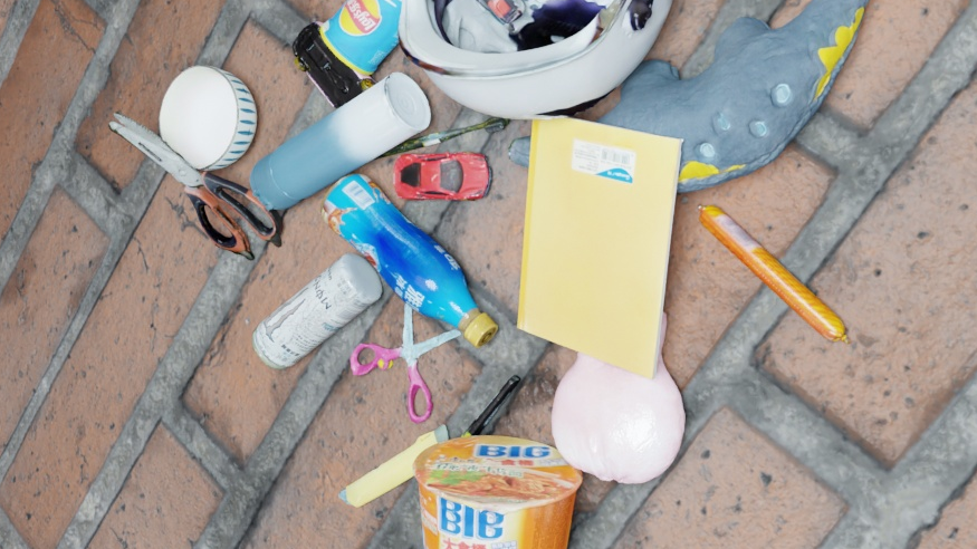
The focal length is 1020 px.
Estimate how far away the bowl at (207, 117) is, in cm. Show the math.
Edges: (207, 65), (207, 170)
True span across the view ≈ 11.7 cm
Span in the image = 170 - 65 = 105 px
Distance from the camera = focal length · true span / span in the image = 1020 · 11.7 / 105 = 113.7 cm
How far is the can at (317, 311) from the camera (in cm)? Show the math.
Edges: (258, 357), (374, 268)
True span across the view ≈ 15.2 cm
Span in the image = √((374 - 258)² + (357 - 268)²) = 146 px
Distance from the camera = focal length · true span / span in the image = 1020 · 15.2 / 146 = 106.2 cm
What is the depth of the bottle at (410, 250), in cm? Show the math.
Edges: (334, 185), (489, 341)
True span across the view ≈ 21.7 cm
Span in the image = √((489 - 334)² + (341 - 185)²) = 220 px
Distance from the camera = focal length · true span / span in the image = 1020 · 21.7 / 220 = 100.6 cm
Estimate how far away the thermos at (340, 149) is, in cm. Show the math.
Edges: (257, 198), (423, 91)
True span across the view ≈ 20.2 cm
Span in the image = √((423 - 257)² + (198 - 91)²) = 197 px
Distance from the camera = focal length · true span / span in the image = 1020 · 20.2 / 197 = 104.6 cm
